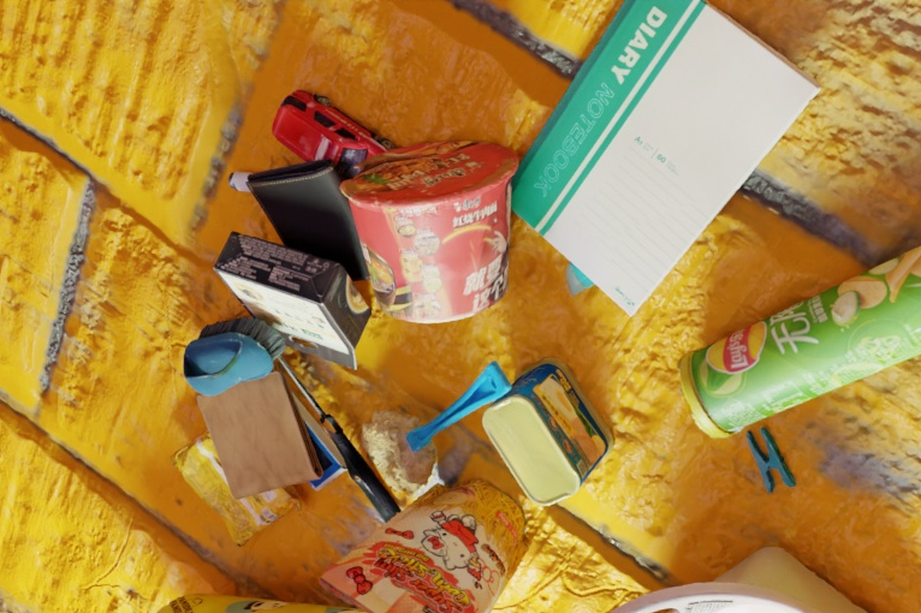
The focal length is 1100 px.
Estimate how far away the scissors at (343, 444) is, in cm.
106.4
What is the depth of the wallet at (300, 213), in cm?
96.5
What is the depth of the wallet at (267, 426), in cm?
108.7
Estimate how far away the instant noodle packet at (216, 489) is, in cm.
115.1
